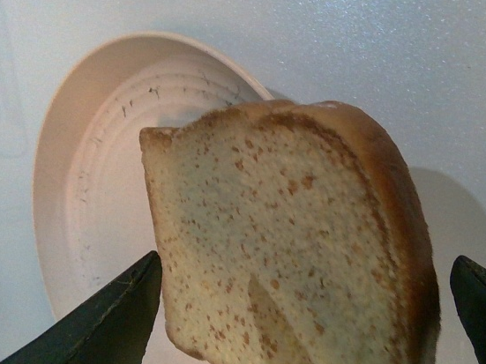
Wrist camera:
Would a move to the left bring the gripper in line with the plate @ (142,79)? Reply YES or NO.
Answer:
YES.
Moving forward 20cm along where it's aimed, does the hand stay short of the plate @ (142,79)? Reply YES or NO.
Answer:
NO.
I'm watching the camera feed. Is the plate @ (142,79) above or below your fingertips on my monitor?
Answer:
Above.
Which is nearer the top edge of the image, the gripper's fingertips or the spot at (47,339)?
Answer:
The gripper's fingertips.
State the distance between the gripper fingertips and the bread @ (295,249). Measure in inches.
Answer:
0.2in.
